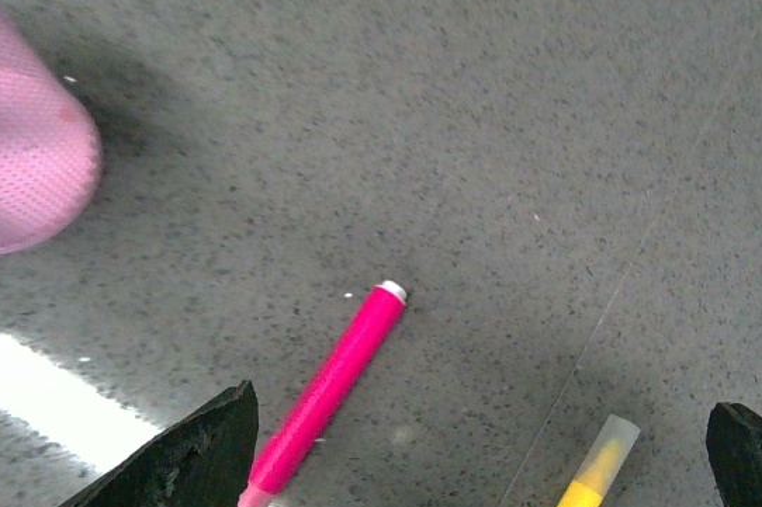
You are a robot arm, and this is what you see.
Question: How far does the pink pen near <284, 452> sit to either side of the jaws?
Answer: Compared with the fingertips, the pink pen near <284, 452> sits off to the side by 6.7 centimetres to the left.

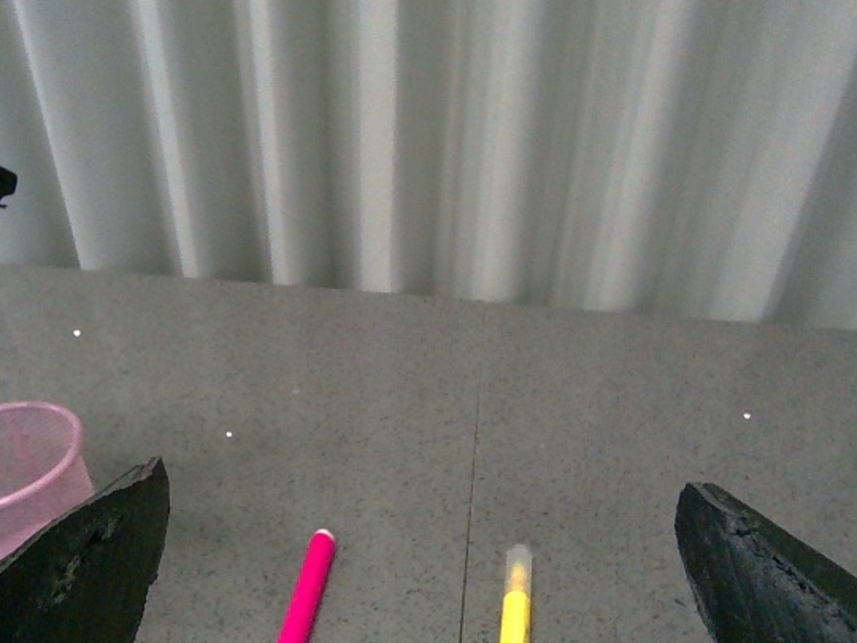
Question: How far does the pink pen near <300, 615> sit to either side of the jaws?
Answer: Compared with the fingertips, the pink pen near <300, 615> sits off to the side by 4.8 centimetres to the left.

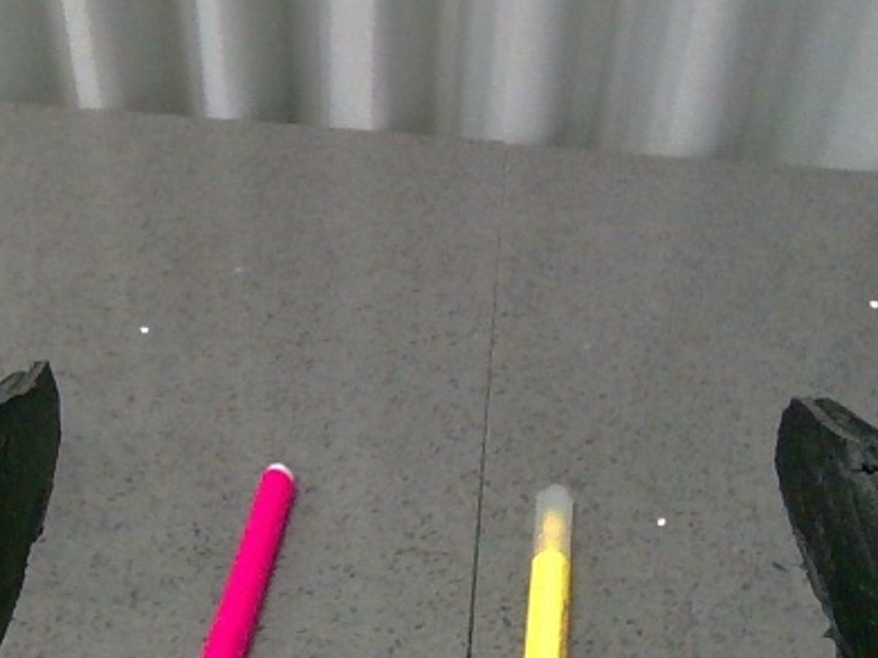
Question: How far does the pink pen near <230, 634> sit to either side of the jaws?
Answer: Compared with the fingertips, the pink pen near <230, 634> sits off to the side by 5.2 centimetres to the left.

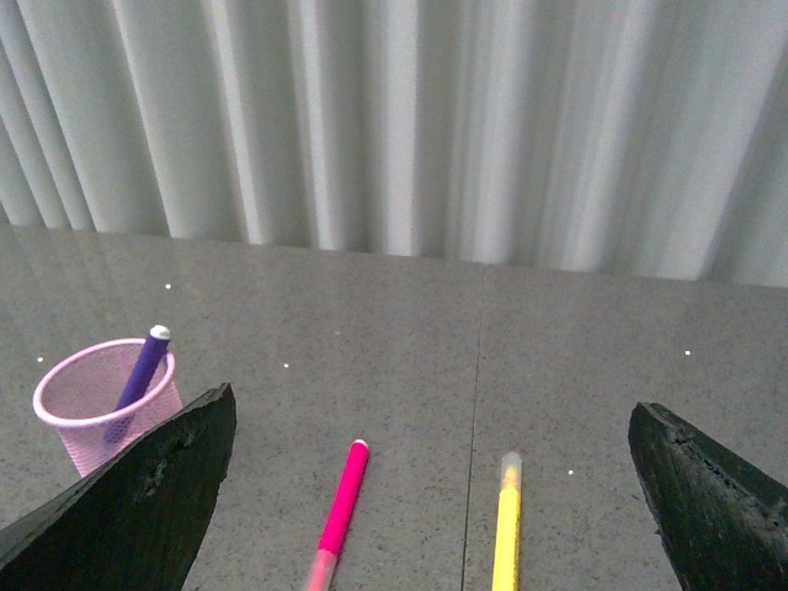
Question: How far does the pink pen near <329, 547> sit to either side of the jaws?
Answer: Compared with the fingertips, the pink pen near <329, 547> sits off to the side by 5.0 centimetres to the left.

